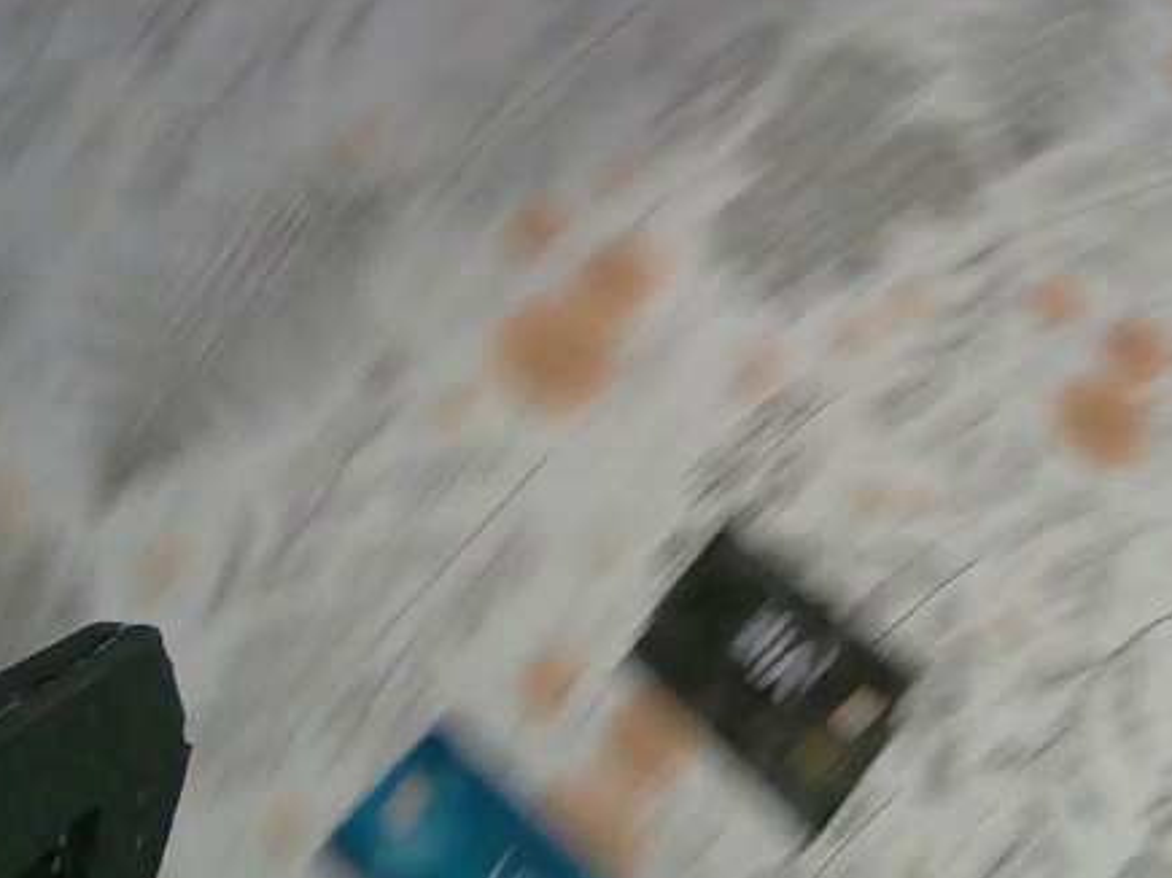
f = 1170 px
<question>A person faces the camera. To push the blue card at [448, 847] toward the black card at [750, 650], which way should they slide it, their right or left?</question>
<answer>Left</answer>
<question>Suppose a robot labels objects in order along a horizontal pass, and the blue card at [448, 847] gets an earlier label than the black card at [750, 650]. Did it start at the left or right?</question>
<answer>Left</answer>
